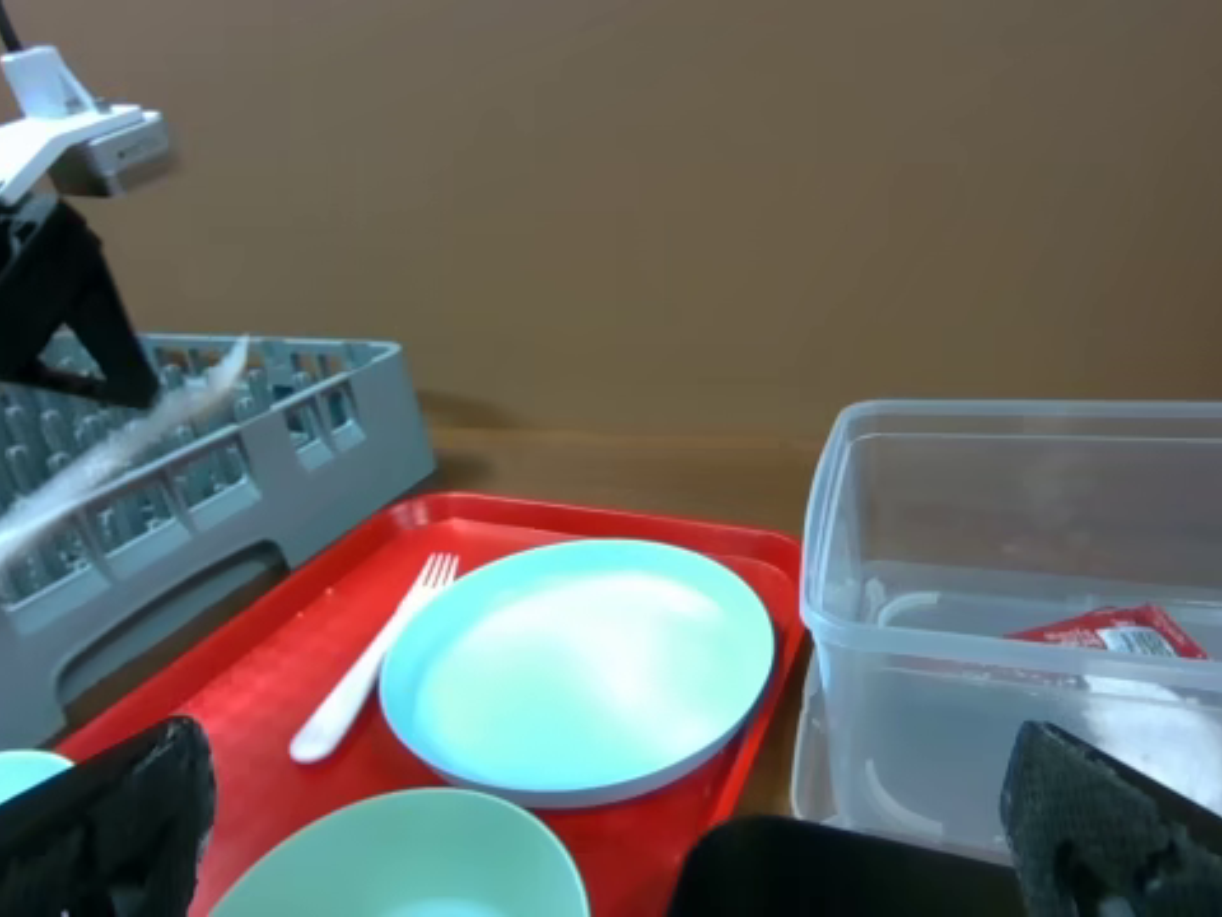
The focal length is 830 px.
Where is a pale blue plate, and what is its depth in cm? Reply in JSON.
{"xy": [574, 678], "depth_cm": 39.1}
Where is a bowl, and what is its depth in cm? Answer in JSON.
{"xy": [444, 852], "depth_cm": 27.7}
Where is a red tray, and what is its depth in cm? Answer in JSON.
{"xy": [250, 678], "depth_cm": 42.7}
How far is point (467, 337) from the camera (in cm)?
68.2
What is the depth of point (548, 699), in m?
0.38
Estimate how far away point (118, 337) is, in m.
0.35
